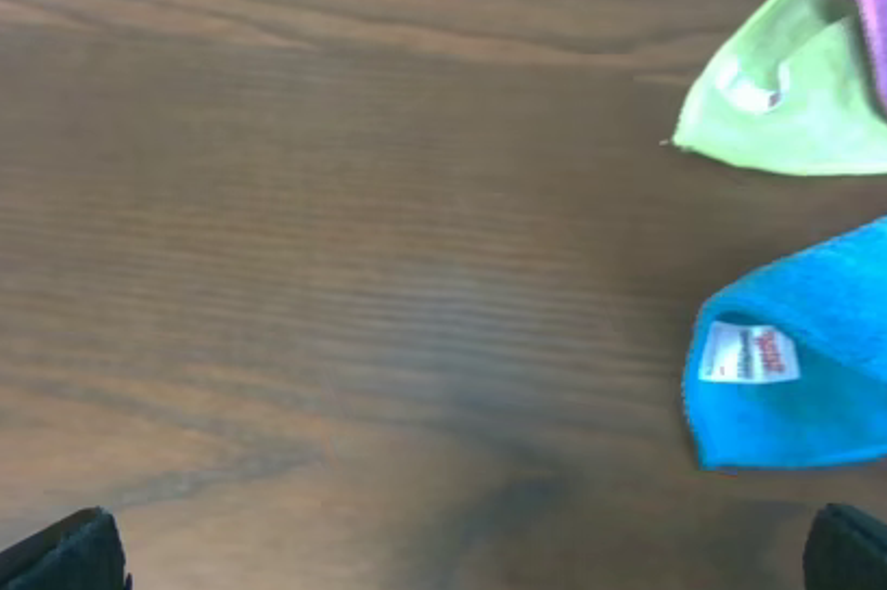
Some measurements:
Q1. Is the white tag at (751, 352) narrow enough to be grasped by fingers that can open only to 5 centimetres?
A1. yes

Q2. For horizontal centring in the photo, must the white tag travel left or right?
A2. left

